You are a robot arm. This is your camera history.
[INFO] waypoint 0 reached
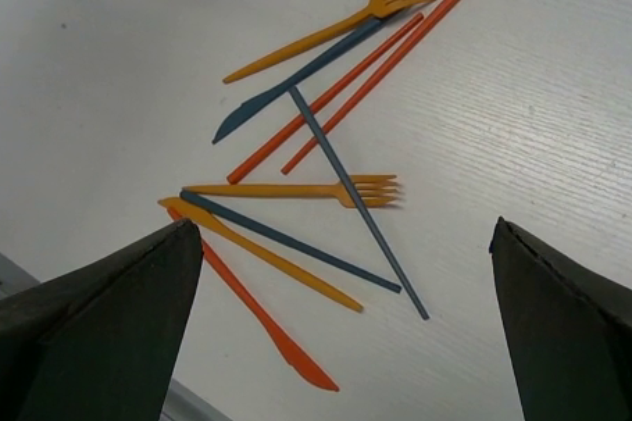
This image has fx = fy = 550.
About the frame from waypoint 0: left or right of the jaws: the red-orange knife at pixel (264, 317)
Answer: left
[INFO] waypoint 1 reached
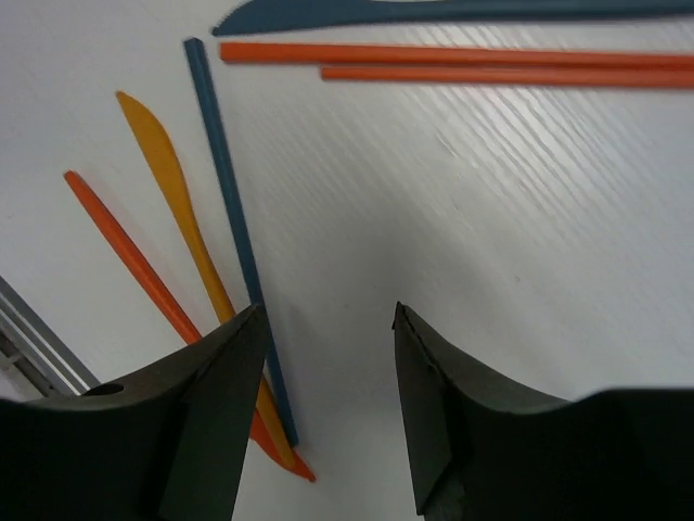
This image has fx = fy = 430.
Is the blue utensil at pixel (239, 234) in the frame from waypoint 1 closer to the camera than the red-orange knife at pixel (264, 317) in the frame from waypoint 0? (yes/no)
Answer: yes
